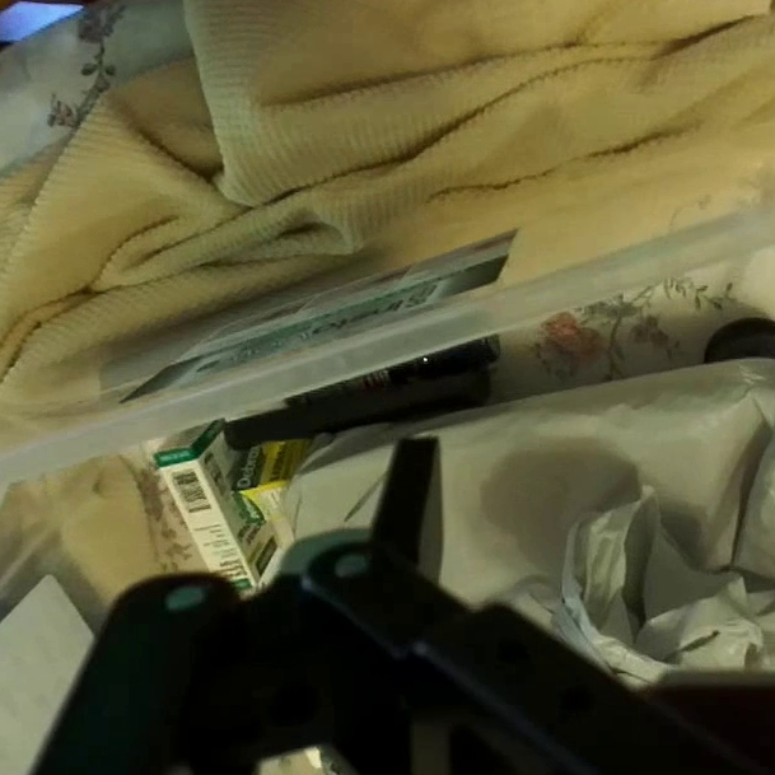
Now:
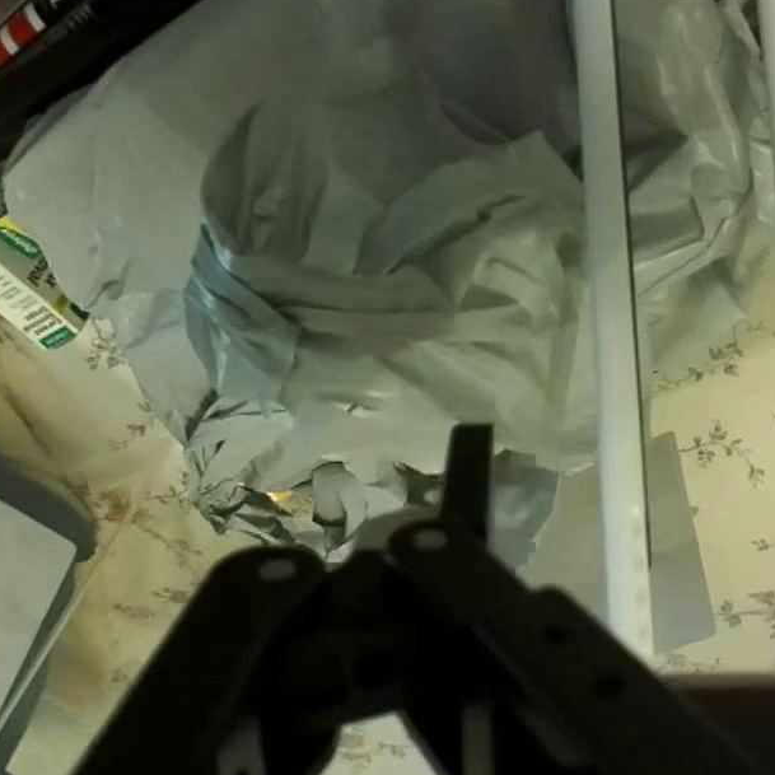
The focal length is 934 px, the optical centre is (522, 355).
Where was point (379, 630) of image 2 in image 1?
on the gripper
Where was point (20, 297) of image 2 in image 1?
[226, 548]
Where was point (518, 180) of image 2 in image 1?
[734, 612]
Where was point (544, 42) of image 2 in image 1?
[731, 505]
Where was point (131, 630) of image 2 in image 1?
out of view
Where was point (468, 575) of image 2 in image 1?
on the gripper
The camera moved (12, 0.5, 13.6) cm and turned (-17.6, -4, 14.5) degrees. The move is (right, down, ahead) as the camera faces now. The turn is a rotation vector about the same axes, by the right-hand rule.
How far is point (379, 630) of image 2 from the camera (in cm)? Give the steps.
Same point in image 1: it moves with the camera, so can't triangulate
Depth ≈ 11.4 cm
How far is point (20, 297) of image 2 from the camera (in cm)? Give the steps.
Same point in image 1: (226, 548)
Lens distortion: small
Corrected for the turn = (226, 548) rotated by (17.6, 4, -14.5) degrees = (322, 317)
Disparity in x = 322 - 20 = 302 px
Pixels from centre = 322 - 522 = -200 px
Depth = (focal length * move right - pixels from centre * move ahead) / disparity = (934 * 12 - (-200) * 13.6) / 302 = (11208 - (-2720)) / 302 = 13928 / 302 = 46.1 cm
